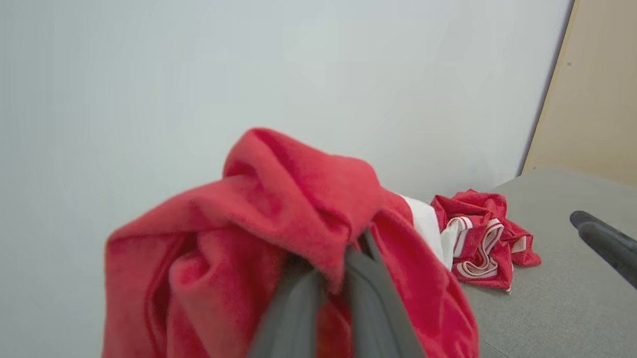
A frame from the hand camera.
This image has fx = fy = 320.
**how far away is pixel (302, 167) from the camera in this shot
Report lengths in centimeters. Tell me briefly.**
In camera coordinates, pixel (302, 167) has a depth of 9 cm.

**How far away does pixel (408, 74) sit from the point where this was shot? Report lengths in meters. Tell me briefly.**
Pixel (408, 74) sits 0.84 m from the camera.

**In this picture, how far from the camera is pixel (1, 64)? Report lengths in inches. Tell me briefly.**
The distance from the camera to pixel (1, 64) is 15 in.

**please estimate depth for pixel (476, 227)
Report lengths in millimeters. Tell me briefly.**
The distance from the camera to pixel (476, 227) is 480 mm.

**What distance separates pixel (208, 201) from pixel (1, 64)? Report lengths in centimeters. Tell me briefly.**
The estimated distance from pixel (1, 64) to pixel (208, 201) is 48 cm.

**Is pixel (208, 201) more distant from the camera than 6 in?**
No

